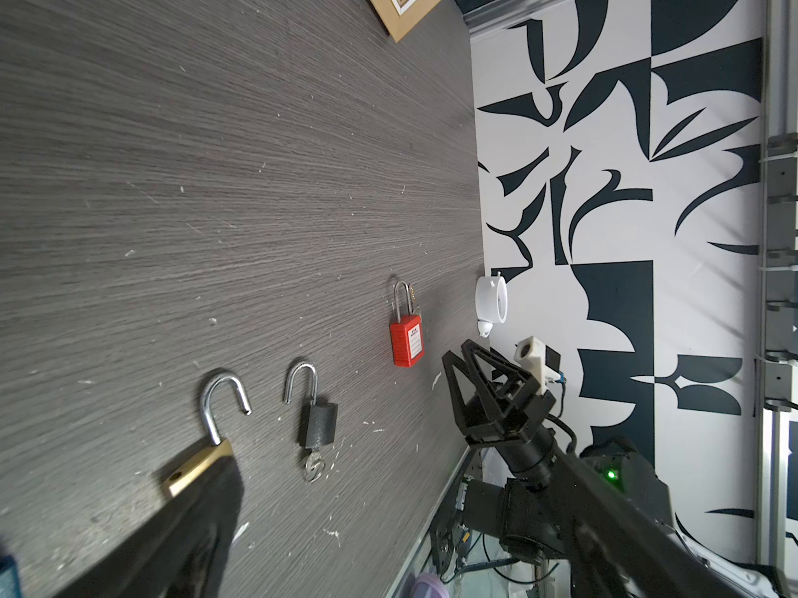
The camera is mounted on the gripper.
Question: Between the shiny shackle at column 227, row 376 and the image centre, which has the larger pixel x-coordinate, the object or the centre?
Answer: the centre

Question: To list the shiny shackle at column 227, row 376 after the red padlock at column 406, row 329 when naming things across the image from one edge to the other, which edge, right or left, do you begin at?
Answer: right

Question: Moving straight at a fixed speed, which of the shiny shackle at column 227, row 376 or the red padlock at column 406, row 329 would take the camera more seconds to touch?
Answer: the red padlock

Question: Using a heat-style depth colormap where near is light and far is dark, would the red padlock at column 406, row 329 or the shiny shackle at column 227, row 376 be the darker patch? Answer the red padlock at column 406, row 329 or the shiny shackle at column 227, row 376.
Answer: the red padlock

